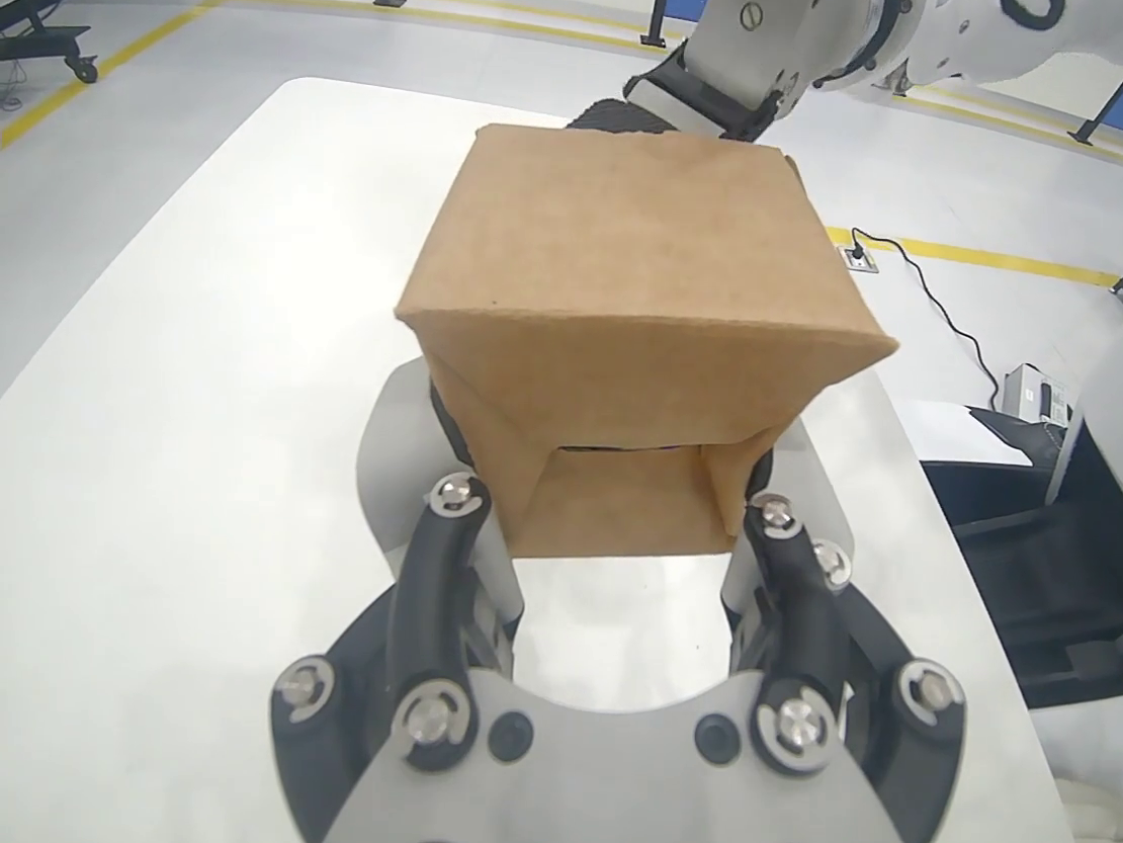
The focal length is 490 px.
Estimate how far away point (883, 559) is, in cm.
30.0
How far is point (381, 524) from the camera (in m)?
0.090
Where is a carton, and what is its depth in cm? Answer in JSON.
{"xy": [626, 300], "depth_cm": 7.4}
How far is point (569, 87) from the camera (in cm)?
210.3
